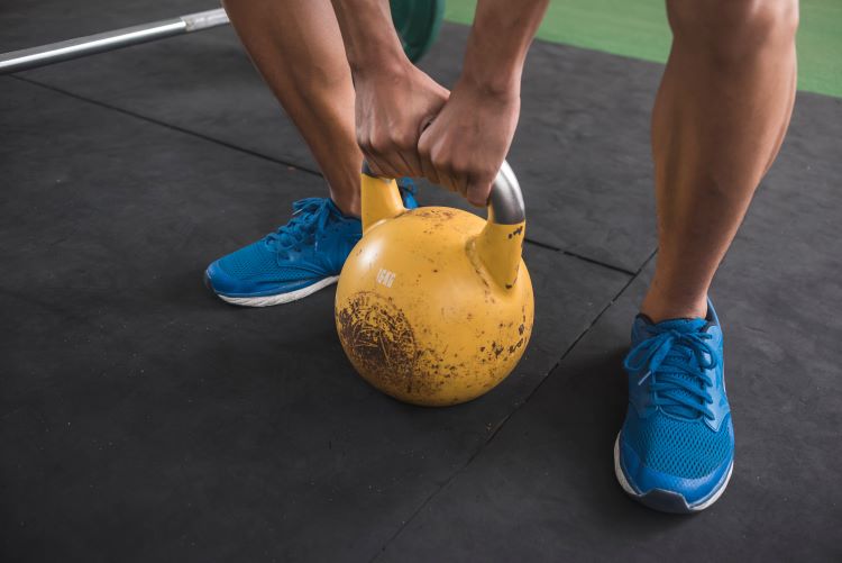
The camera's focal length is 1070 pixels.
Would the blue running shoe seen at (x=292, y=255) be more than 200 centimeters from the camera in this shot?
=> No
Would the yellow kettlebell be more than 300 centimeters from the camera in this shot?
=> No
Would the kettlebell handle seen at (x=497, y=197) be more than 60 centimeters from the camera in this shot?
=> Yes
Would the point at (x=432, y=472) be more than 63 centimeters from the camera in this shot?
=> Yes
Would the point at (x=69, y=127) be more than 88 centimeters from the camera in this shot?
=> Yes
Would the point at (x=6, y=408) be more than 58 centimeters from the camera in this shot?
=> Yes
Depth estimate for the point at (x=412, y=291), please. A rough figure will do.
=> Estimated at 110 centimeters.
